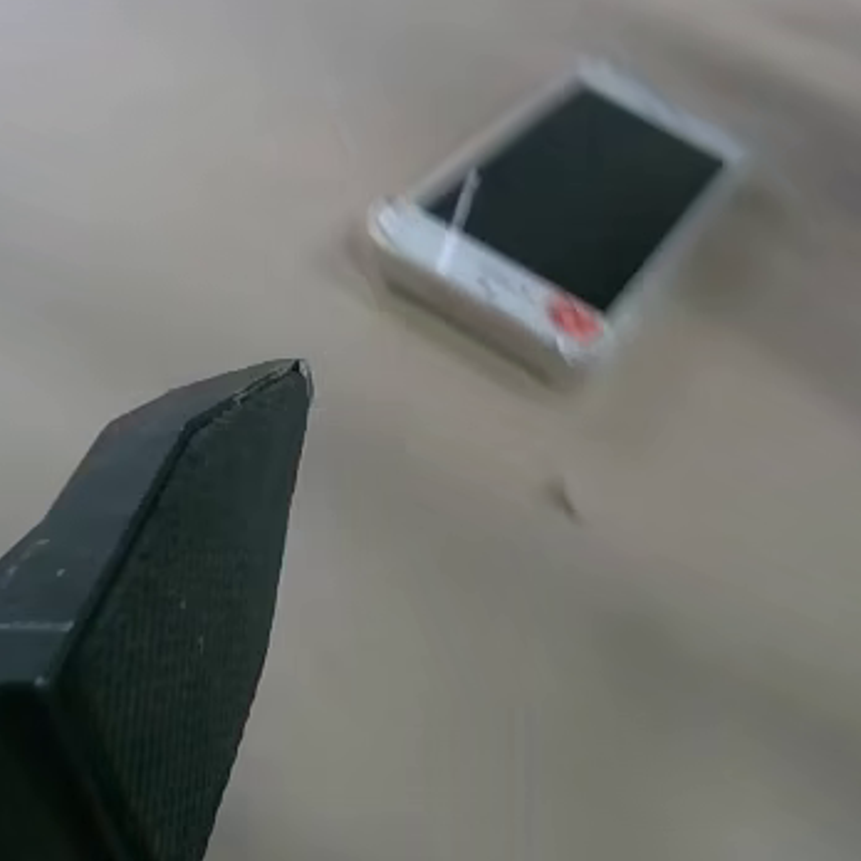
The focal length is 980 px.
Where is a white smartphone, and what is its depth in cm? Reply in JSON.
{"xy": [540, 241], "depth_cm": 21.9}
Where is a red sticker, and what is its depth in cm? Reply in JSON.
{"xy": [567, 312], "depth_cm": 20.4}
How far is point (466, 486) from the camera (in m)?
0.171
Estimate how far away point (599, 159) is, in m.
0.253
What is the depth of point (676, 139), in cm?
27.5
